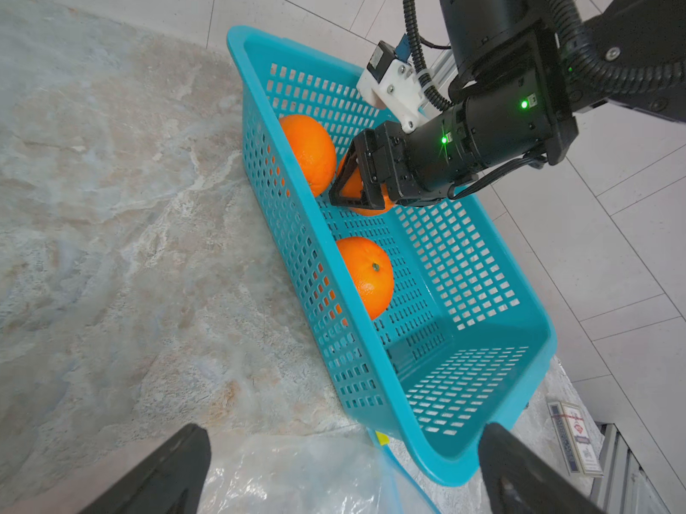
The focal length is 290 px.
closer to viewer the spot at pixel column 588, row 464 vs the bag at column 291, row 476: The bag at column 291, row 476
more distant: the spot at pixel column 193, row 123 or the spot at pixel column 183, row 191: The spot at pixel column 193, row 123
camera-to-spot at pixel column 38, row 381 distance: 16 cm
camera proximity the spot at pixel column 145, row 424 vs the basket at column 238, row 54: The spot at pixel column 145, row 424
